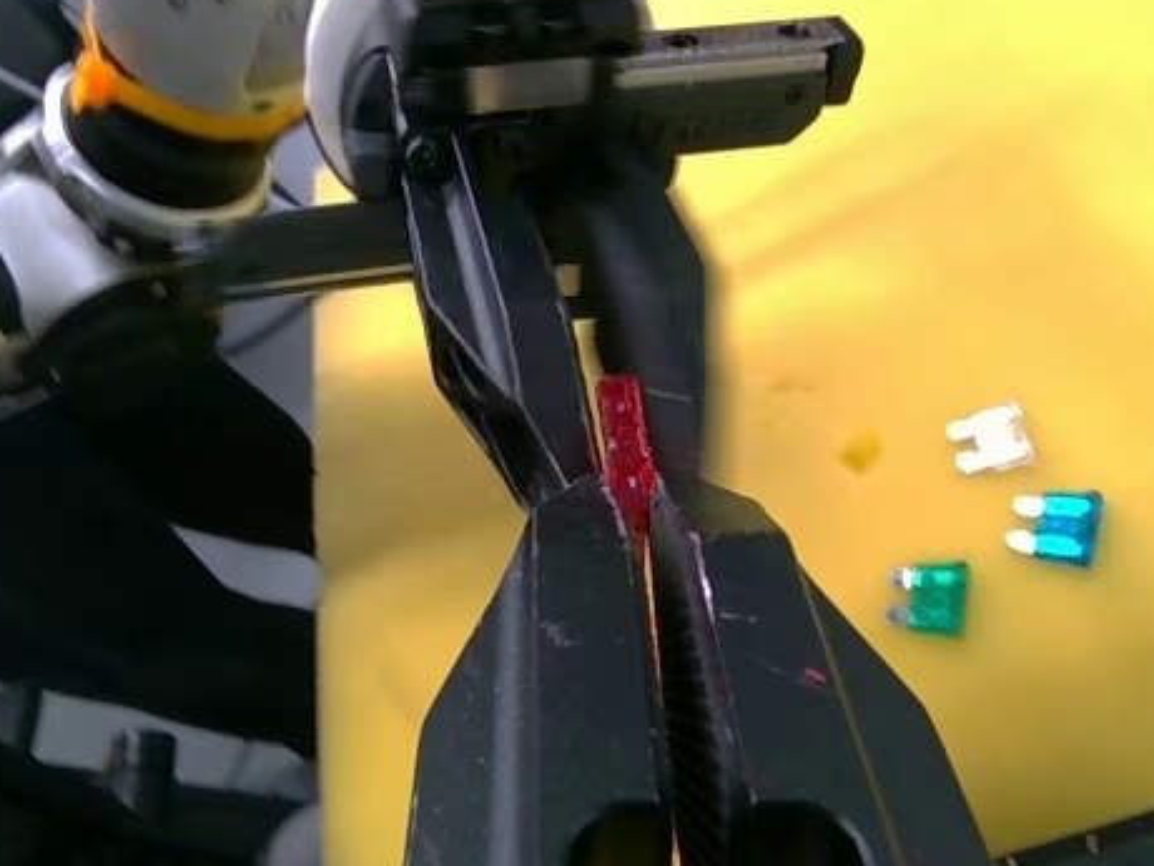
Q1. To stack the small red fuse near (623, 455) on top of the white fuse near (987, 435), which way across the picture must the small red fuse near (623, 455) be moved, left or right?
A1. right

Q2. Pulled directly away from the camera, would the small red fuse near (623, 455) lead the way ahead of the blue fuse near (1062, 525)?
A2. no

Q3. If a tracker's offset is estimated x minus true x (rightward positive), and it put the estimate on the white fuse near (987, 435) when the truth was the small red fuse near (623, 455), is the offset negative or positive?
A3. positive

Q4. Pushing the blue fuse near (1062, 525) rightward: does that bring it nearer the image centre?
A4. no

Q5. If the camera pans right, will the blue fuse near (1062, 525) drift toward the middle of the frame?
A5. yes

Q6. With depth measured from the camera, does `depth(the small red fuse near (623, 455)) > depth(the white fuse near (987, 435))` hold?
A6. no

